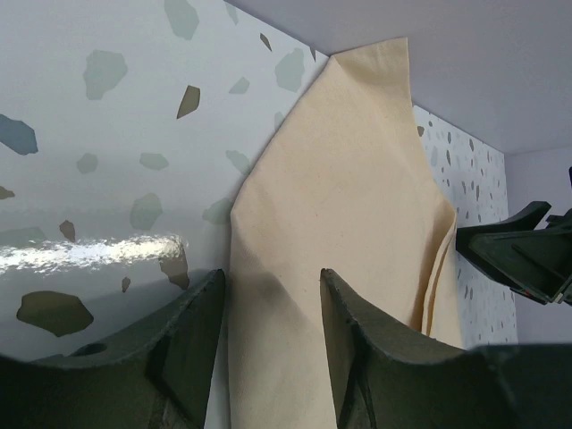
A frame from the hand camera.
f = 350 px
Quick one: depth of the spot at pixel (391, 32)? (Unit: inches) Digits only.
8.4
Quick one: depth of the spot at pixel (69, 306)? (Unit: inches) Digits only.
4.3
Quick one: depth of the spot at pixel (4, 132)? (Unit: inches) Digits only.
3.9
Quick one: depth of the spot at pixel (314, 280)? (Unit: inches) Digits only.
7.7
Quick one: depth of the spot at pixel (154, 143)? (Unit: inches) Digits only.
5.3
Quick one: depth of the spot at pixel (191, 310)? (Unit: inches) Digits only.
3.9
